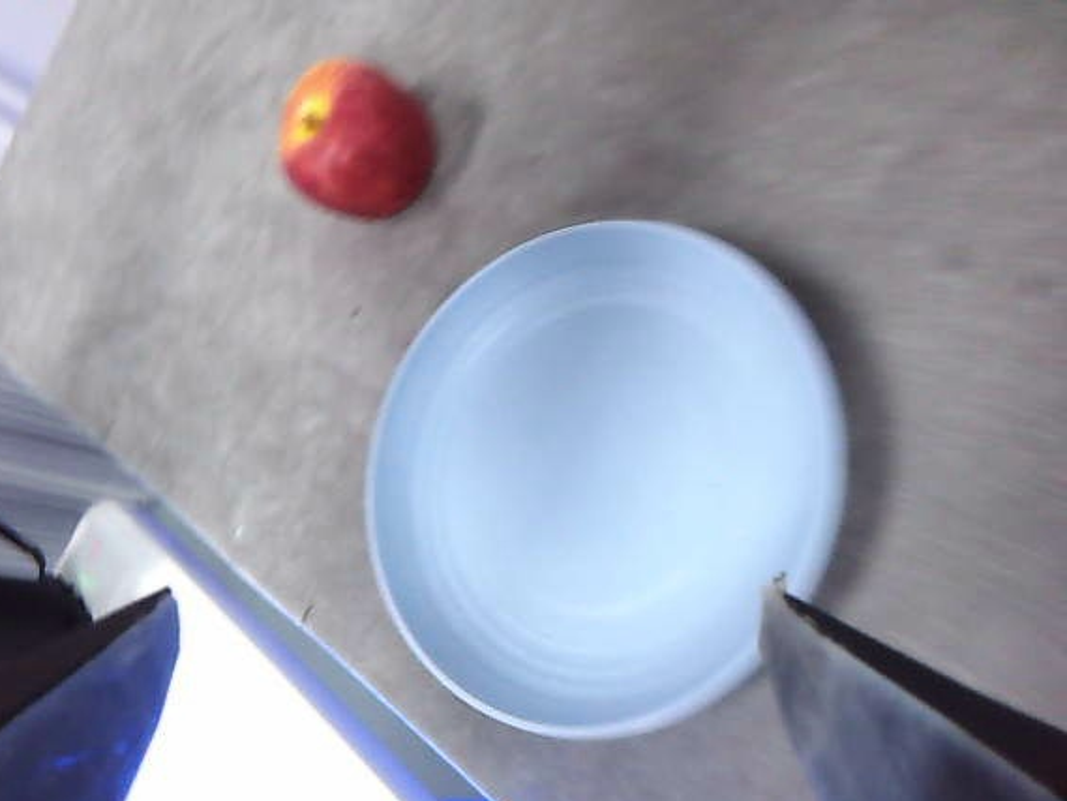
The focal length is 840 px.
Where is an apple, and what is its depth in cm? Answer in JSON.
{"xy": [357, 132], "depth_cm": 39.3}
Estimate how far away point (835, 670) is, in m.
0.11
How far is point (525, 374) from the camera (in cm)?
36.6
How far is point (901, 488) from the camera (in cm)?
28.1
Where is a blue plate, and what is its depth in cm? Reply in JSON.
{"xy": [610, 445], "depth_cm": 33.8}
